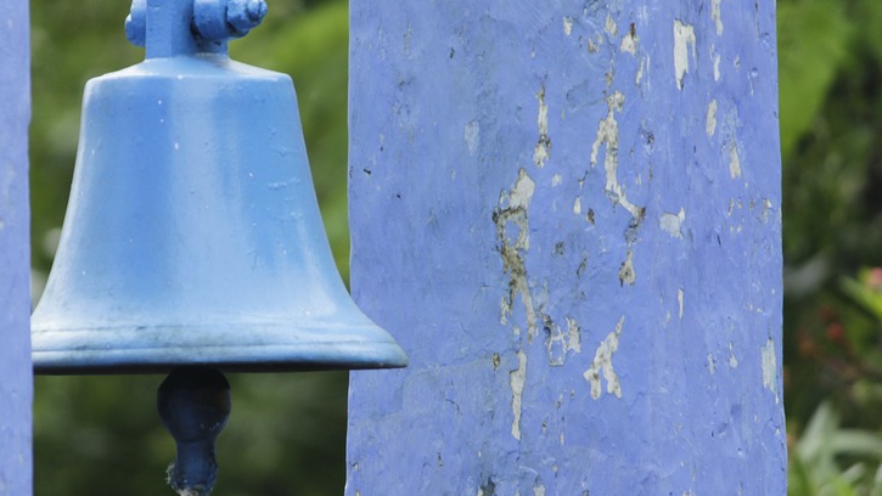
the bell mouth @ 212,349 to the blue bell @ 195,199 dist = 0.11 metres
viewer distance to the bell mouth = 1.85 metres
